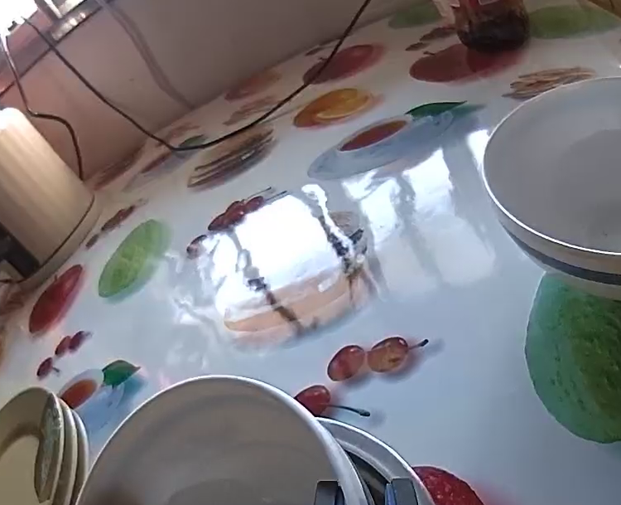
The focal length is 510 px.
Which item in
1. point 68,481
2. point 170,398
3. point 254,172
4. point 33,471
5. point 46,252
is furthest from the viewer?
point 46,252

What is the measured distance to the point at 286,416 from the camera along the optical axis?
0.442 ft

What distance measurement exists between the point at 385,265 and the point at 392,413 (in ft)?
0.29

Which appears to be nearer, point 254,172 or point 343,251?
point 343,251

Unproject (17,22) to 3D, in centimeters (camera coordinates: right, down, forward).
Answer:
(-42.0, -35.4, 59.7)

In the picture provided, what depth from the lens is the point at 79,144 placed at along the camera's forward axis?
69.6cm

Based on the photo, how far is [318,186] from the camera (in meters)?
0.36

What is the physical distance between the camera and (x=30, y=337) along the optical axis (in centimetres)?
44.8

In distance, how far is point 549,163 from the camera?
0.646ft

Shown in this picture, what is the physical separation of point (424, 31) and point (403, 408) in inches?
17.09

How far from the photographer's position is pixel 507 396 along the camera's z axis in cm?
17.9

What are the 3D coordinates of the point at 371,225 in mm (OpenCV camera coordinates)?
(35, -16, 295)

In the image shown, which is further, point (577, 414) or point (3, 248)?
point (3, 248)

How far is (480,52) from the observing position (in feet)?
1.32

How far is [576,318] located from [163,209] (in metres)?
0.38

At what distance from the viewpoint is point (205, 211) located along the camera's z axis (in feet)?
1.36

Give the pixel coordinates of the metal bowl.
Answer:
(386, 463)

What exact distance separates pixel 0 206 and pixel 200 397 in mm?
456
